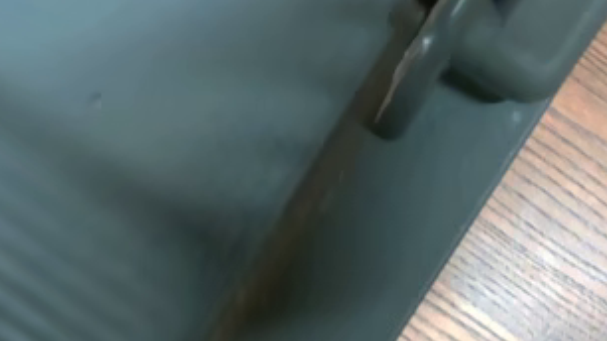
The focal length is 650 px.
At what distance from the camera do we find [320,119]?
12.24 inches

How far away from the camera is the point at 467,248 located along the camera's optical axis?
327mm

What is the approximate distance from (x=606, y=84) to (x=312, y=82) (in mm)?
148

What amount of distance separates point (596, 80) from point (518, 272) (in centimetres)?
10.4

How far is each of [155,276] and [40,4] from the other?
145mm

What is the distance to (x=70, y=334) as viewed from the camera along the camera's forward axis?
32.1cm

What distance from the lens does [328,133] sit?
31.0 cm

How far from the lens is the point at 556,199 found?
0.322 meters

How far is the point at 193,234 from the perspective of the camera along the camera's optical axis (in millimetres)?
317

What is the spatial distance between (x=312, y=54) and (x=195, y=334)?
0.482ft

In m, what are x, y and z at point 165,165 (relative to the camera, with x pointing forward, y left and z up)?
(0.319, 0.067, 0.002)

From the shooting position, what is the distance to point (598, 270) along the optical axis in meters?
0.318

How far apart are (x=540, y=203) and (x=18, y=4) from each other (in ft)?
0.911

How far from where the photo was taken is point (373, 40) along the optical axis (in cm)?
30.9

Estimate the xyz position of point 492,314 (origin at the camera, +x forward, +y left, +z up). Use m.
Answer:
(0.324, -0.098, -0.074)

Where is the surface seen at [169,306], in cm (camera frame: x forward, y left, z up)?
(31.7, 6.6, -6.8)

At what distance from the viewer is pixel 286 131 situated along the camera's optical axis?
1.027 ft

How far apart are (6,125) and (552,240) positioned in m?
0.280
